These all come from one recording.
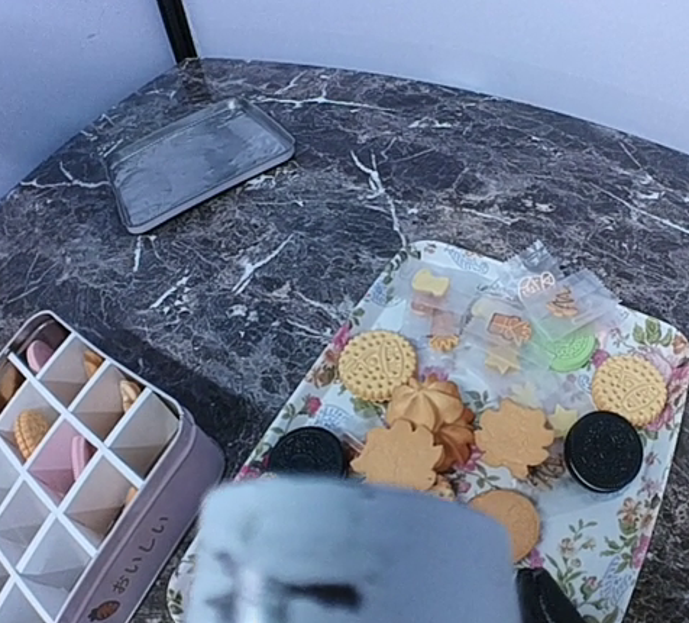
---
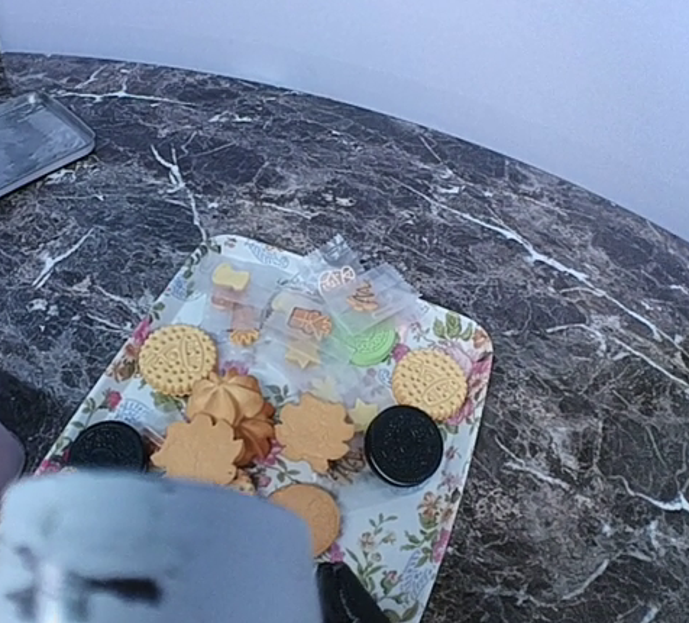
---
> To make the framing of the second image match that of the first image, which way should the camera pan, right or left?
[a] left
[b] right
a
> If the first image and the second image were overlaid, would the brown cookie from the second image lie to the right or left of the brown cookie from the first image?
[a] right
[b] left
b
